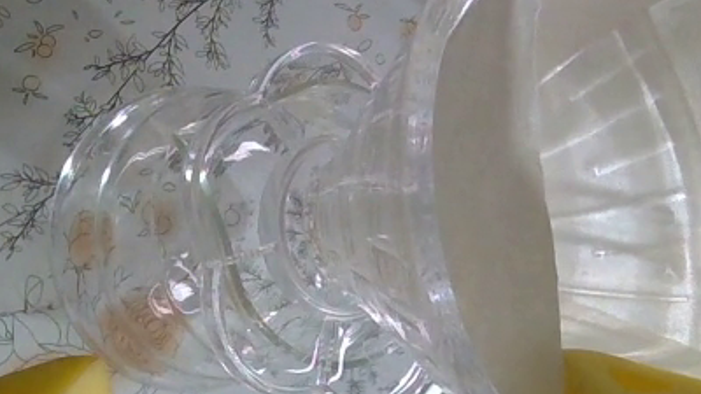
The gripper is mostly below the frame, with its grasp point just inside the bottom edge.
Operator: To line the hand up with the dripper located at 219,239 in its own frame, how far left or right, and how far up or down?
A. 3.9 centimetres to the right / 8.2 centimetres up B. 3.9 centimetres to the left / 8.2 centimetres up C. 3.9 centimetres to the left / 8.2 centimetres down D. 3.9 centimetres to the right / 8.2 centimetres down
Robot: C
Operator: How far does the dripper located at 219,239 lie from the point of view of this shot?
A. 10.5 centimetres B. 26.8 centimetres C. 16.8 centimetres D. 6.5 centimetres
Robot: B
